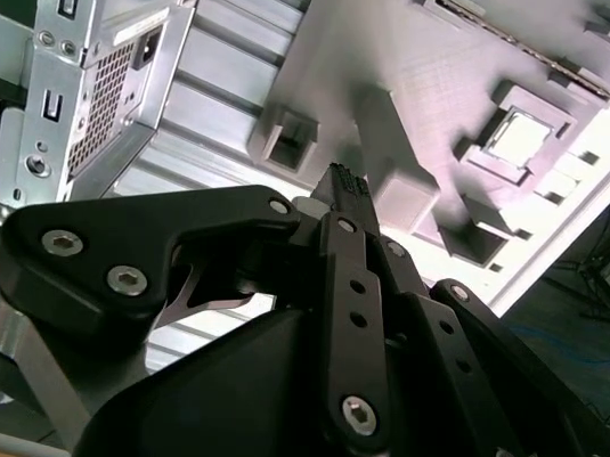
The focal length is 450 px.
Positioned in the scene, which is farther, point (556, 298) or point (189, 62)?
point (556, 298)

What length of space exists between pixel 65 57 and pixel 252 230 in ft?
0.32

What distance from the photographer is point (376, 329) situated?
8.5 centimetres

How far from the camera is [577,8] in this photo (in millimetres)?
284

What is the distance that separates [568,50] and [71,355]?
1.125ft

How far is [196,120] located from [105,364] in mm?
289

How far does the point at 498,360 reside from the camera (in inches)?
4.08

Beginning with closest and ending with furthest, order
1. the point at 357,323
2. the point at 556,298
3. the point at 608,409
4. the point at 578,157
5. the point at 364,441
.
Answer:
the point at 364,441 → the point at 357,323 → the point at 578,157 → the point at 556,298 → the point at 608,409

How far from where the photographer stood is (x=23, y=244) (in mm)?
72

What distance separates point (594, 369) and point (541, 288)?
1.734 feet

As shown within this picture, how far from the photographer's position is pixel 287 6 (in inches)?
11.60

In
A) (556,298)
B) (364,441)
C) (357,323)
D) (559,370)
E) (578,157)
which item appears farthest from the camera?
(559,370)

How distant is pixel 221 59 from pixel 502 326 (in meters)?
0.27

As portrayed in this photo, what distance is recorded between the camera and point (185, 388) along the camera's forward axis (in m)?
0.06

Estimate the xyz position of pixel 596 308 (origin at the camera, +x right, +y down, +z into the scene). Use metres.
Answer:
(1.008, 0.276, 1.538)

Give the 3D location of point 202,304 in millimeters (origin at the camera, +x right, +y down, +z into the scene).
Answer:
(-24, 18, 108)

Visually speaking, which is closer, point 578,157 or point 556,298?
point 578,157

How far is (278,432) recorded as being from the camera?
0.06 metres

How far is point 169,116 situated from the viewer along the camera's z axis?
33.8 cm

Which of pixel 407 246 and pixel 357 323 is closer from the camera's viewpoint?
pixel 357 323

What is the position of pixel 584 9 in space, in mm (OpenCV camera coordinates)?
(180, -141, 284)

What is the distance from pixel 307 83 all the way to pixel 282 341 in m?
0.27

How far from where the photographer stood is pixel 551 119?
31.6cm
